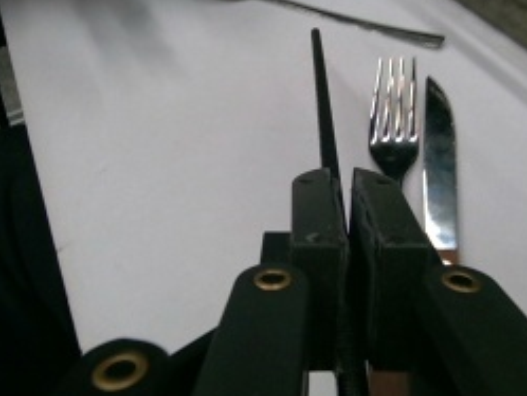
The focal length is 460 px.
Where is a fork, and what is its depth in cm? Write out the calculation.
Location: (392, 115)
Edges: (371, 120), (415, 120)
Size in pixels = 415 - 371 = 44 px
Physical size ≈ 2.2 cm
Distance = focal length × physical size / size in pixels = 460 × 2.2 / 44 = 23.0 cm
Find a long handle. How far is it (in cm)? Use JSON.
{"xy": [426, 39], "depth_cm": 26.9}
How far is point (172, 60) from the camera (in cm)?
28.5
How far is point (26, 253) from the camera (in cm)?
28.7
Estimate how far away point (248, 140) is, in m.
0.24
